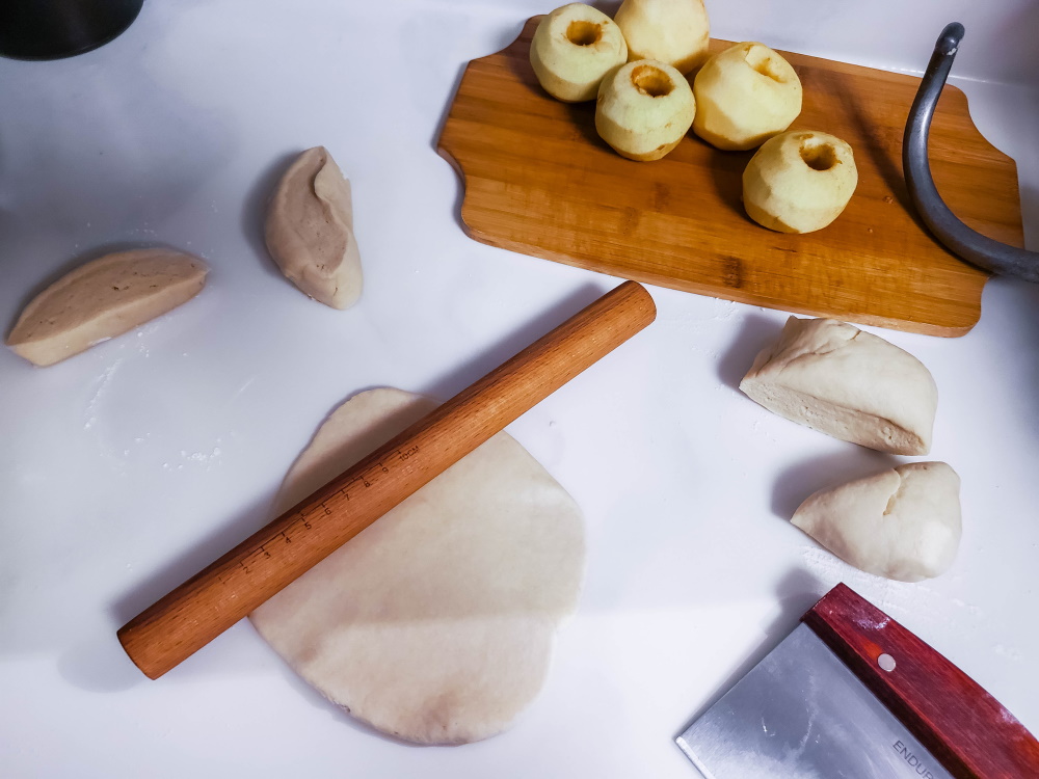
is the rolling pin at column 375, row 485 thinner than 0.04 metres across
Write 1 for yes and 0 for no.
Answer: 1
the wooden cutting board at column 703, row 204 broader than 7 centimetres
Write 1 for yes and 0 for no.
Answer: 1
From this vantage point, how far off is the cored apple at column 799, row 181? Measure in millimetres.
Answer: 535 millimetres
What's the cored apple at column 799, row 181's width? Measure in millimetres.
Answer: 72 millimetres
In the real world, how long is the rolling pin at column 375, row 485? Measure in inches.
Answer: 12 inches
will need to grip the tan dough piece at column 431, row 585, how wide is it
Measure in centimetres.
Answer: 17 centimetres
